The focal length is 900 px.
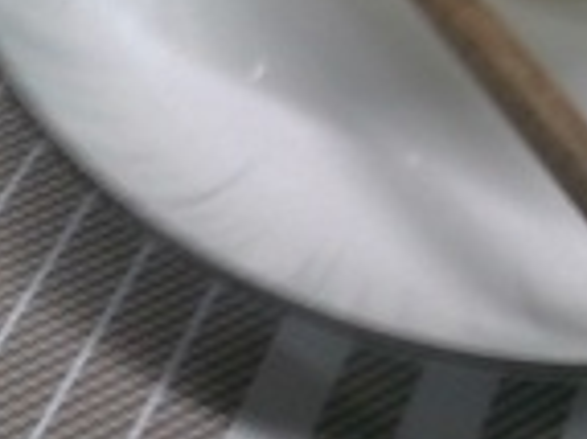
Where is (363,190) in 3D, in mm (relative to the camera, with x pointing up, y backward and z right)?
(4, -143, 11)

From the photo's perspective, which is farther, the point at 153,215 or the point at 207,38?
the point at 207,38

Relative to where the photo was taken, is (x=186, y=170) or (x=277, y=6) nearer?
(x=186, y=170)

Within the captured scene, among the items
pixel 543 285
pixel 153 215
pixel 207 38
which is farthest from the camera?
pixel 207 38

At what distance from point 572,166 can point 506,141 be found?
4.8cm

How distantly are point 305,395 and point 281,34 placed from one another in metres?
0.064

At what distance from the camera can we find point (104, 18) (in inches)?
5.93

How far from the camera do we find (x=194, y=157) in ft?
0.453

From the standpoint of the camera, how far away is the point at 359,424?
13.2 centimetres

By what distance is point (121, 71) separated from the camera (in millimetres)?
145

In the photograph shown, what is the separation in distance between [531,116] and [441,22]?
30mm

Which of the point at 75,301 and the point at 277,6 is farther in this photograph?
the point at 277,6

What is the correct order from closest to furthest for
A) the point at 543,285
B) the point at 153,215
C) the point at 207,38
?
the point at 153,215 → the point at 543,285 → the point at 207,38

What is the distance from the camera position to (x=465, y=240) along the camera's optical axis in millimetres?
139

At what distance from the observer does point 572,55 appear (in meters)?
0.159

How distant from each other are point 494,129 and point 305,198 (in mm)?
36

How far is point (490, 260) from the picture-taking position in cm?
13.7

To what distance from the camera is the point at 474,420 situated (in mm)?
133

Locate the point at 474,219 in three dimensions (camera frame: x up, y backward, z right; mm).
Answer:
(0, -142, 28)

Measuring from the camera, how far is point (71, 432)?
12.9 centimetres

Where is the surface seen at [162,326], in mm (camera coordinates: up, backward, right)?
(-17, -138, -20)
